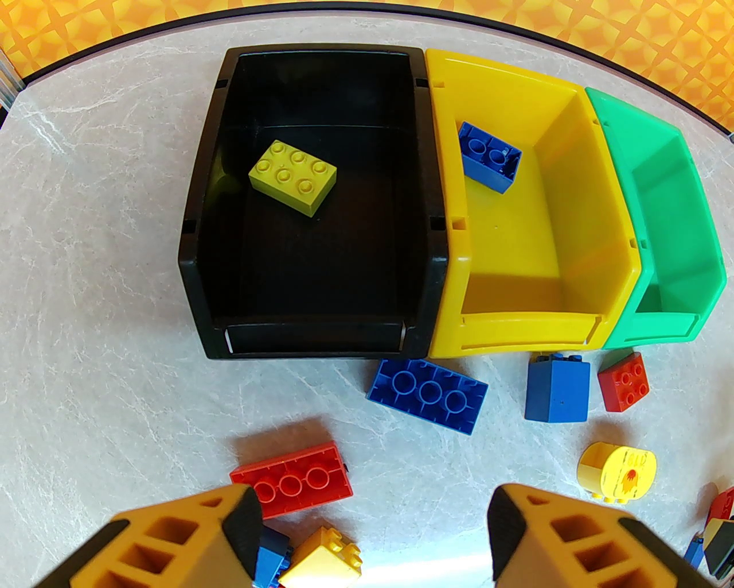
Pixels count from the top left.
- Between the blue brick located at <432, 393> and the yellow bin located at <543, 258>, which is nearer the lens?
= blue brick
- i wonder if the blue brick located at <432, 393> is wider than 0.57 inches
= yes
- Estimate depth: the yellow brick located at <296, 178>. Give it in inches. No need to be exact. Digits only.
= 9
